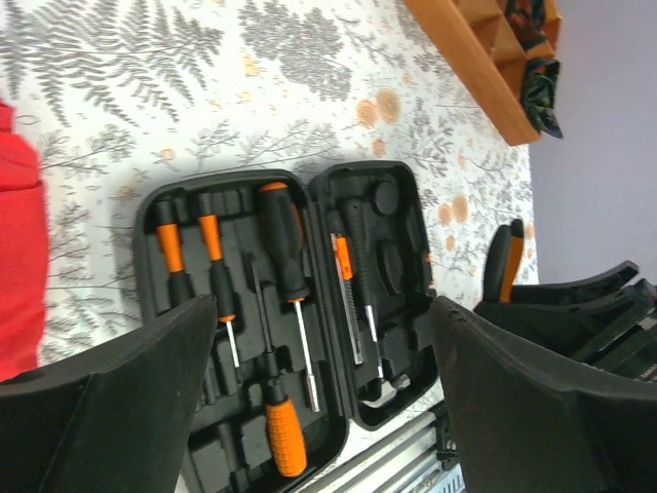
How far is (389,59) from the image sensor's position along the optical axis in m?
0.456

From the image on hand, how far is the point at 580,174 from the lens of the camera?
0.689m

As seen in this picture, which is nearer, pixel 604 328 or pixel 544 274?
pixel 604 328

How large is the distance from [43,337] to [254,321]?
0.133 m

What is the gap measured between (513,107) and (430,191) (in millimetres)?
202

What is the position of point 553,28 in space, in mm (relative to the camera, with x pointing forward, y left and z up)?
(686, -388, 390)

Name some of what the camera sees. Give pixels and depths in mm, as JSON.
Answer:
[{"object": "case", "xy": [395, 267], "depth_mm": 424}]

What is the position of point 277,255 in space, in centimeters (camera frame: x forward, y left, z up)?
(31.9, 4.3, -0.2)

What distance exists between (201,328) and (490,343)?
9.0cm

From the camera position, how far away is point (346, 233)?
0.377 m

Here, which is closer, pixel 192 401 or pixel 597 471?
pixel 597 471

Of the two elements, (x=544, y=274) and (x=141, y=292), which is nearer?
(x=141, y=292)

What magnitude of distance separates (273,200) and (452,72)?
373mm

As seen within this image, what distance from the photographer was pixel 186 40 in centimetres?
30.0

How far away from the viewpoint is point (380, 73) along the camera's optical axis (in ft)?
1.460

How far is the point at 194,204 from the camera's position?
0.278m

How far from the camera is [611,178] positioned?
2.164 ft

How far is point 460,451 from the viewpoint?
0.382ft
